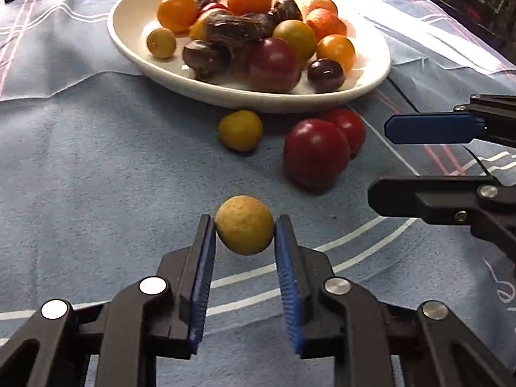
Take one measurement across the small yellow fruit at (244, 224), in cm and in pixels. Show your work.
True size ≈ 2.3 cm
Opposite edges: (244, 195), (244, 255)
Apparent size = 255 − 195 = 60 px
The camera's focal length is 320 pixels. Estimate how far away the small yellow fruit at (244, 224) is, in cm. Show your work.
Distance = focal length × true size / apparent size = 320 × 2.3 / 60 = 12.3 cm
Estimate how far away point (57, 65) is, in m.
0.235
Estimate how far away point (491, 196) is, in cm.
8.9
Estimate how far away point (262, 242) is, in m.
0.118
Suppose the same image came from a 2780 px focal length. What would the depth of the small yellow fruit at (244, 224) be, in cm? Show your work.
Distance = focal length × true size / apparent size = 2780 × 2.3 / 60 = 106.6 cm
